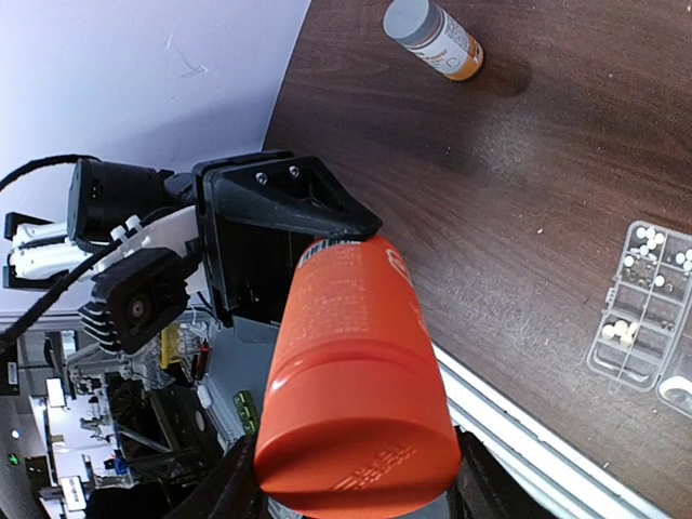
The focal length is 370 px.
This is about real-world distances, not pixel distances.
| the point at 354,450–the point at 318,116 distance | 0.53 m |
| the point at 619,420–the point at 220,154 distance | 0.74 m |
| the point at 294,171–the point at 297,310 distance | 0.10 m |
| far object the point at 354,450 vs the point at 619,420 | The point at 619,420 |
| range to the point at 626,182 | 0.24 m |
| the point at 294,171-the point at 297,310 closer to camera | The point at 297,310 |
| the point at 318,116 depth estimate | 0.53 m |
